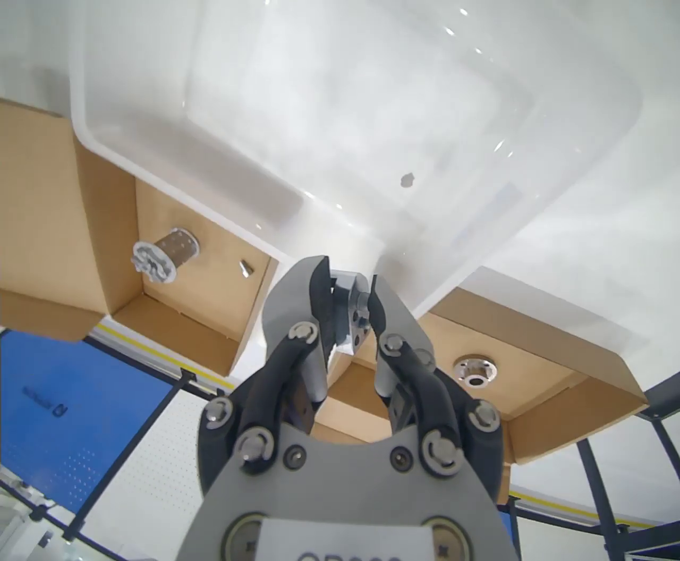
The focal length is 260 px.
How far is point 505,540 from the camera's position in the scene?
46 millimetres

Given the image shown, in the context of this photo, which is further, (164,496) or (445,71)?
(164,496)

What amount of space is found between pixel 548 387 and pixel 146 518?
1.995m

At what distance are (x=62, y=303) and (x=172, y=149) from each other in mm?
341

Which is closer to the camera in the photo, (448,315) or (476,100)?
(476,100)

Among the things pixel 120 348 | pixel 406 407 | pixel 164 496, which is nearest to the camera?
pixel 406 407

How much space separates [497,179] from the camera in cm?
20.9

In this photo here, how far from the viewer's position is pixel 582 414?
0.263 meters

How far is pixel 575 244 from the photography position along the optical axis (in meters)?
0.222

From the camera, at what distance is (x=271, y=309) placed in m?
0.108

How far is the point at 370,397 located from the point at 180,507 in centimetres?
173.2

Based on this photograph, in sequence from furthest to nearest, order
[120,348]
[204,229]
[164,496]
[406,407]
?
[120,348] → [164,496] → [204,229] → [406,407]

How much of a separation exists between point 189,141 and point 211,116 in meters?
0.032

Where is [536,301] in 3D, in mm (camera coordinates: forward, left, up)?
(263, -216, -20)

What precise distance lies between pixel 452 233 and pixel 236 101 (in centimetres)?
23.3

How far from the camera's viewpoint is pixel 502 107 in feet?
0.592

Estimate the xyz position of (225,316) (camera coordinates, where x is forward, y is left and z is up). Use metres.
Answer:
(0.406, 0.175, -0.054)

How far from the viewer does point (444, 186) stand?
0.222m

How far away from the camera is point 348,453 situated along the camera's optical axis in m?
0.061

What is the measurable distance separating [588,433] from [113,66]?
57.2 centimetres

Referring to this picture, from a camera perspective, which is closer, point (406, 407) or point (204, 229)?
point (406, 407)

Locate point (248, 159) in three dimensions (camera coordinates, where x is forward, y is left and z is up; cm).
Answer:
(24.7, 8.5, 12.2)

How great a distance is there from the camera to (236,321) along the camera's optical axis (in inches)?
16.00
